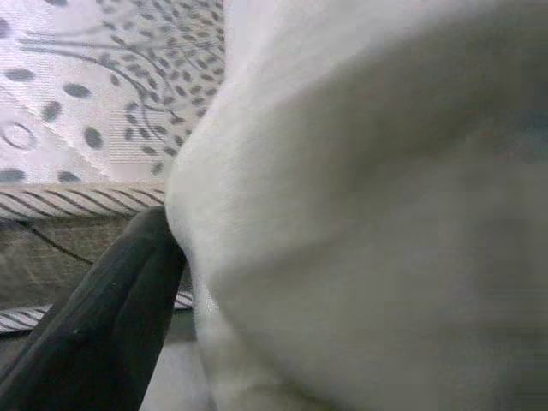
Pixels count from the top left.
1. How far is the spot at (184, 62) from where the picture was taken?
approx. 140 mm
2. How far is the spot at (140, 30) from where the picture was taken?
approx. 140 mm
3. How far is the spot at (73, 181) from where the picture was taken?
approx. 113 mm
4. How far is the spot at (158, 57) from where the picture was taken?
approx. 138 mm
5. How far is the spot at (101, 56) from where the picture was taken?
approx. 132 mm
